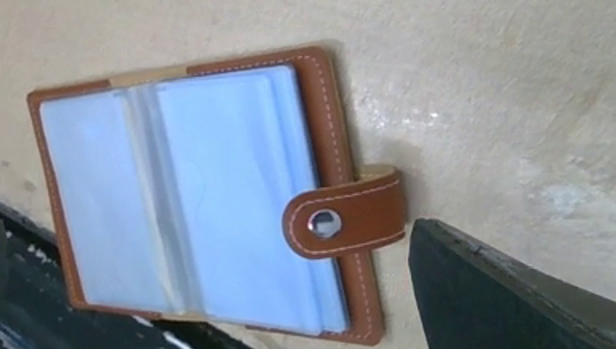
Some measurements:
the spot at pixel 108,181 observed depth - 28.4 centimeters.
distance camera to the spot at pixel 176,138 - 25.6 centimeters.
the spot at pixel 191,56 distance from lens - 25.4 centimeters.
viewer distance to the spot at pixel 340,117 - 22.6 centimeters.
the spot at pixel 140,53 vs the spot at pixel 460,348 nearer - The spot at pixel 460,348.
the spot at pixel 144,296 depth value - 29.2 centimeters.
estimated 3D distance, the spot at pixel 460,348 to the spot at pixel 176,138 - 15.7 centimeters.
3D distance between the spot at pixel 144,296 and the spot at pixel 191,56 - 10.6 centimeters.
